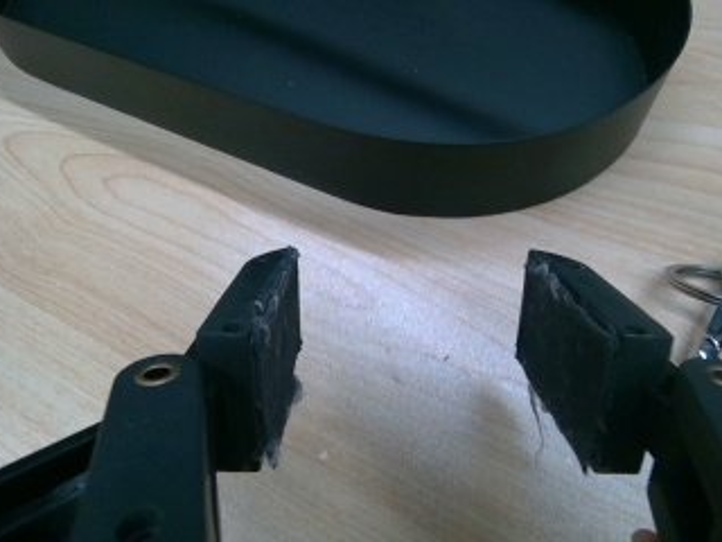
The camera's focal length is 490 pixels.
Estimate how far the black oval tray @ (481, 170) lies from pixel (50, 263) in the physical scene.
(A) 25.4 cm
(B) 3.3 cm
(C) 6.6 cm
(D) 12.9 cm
D
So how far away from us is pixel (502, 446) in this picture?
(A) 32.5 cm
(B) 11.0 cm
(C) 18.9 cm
B
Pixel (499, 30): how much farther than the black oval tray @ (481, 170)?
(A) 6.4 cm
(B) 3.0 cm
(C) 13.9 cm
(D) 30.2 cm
A
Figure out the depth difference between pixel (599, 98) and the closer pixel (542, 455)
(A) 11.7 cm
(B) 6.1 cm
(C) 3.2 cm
B
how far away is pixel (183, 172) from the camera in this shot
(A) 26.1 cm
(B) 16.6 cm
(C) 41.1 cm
B
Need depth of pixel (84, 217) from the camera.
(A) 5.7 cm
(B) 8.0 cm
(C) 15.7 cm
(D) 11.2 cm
C
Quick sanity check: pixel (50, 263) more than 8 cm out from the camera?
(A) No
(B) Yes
B
